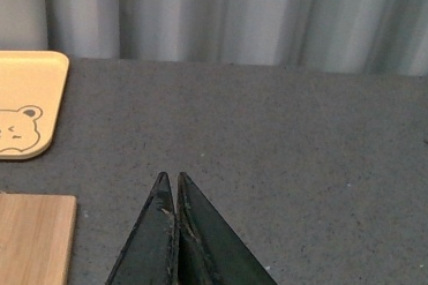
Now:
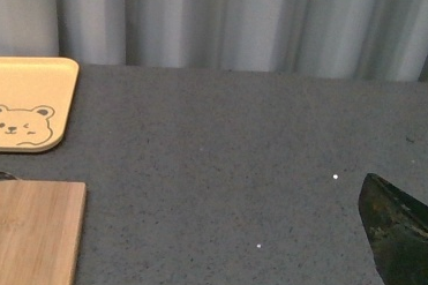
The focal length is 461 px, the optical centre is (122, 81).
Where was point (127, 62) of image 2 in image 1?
[121, 56]
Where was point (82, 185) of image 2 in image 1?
[72, 198]
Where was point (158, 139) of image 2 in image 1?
[155, 143]
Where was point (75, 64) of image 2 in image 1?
[65, 58]
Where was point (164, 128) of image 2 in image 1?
[161, 130]
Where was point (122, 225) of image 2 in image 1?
[117, 245]
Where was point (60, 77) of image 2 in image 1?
[49, 73]
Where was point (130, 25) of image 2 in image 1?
[125, 16]
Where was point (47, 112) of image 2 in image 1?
[35, 113]
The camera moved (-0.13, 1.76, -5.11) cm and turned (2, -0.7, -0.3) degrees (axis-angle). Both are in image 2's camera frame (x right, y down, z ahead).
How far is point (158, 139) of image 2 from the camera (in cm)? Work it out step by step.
Match in image 1: (155, 143)
Lens distortion: small
Without the rotation = (155, 143) rotated by (-2, 0.7, 0.3) degrees = (160, 160)
Shift in y = 160 - 139 = 21 px
Pixels from centre = 160 - 81 = 79 px
Depth = (focal length · move down - pixels from centre · move ahead) / shift = (461 · 1.76 - 79 · (-5.11)) / 21 = (811.36 - (-403.69)) / 21 = 1215.05 / 21 = 57.9 cm
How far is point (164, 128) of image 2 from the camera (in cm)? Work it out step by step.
Match in image 1: (161, 130)
Lens distortion: small
Without the rotation = (161, 130) rotated by (-2, 0.7, 0.3) degrees = (167, 147)
Shift in y = 147 - 128 = 19 px
Pixels from centre = 147 - 81 = 66 px
Depth = (focal length · move down - pixels from centre · move ahead) / shift = (461 · 1.76 - 66 · (-5.11)) / 19 = (811.36 - (-337.26)) / 19 = 1148.62 / 19 = 60.5 cm
